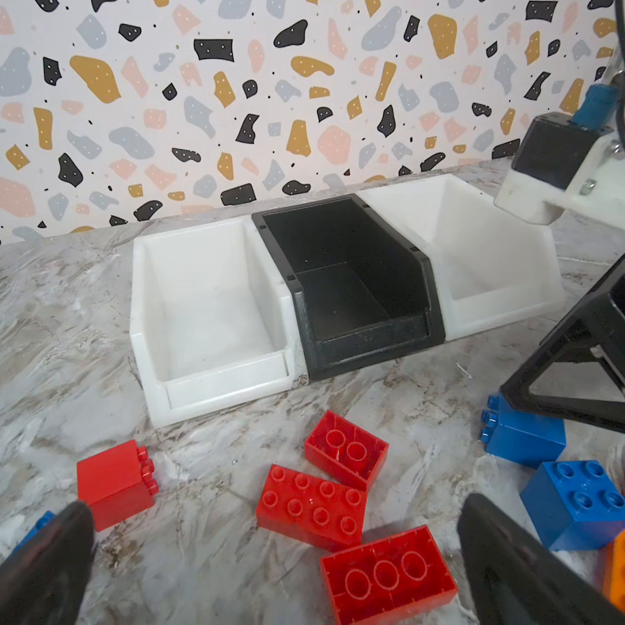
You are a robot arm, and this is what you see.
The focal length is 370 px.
Operator: Toward which side of the frame must the studded blue lego at [577, 508] be moved to get to the white bin at [213, 320]? Say left or right.
Robot: left
Operator: Should the robot move its gripper left or right to line up with the black bin at [357, 274]?
Robot: right
Operator: In this wrist-camera image, is the black bin at [357, 274] closer to the camera than the studded blue lego at [577, 508] or farther from it?
Robot: farther
Operator: In this photo, would you say the studded blue lego at [577, 508] is down or up from the black bin at [357, 274]?
Robot: down
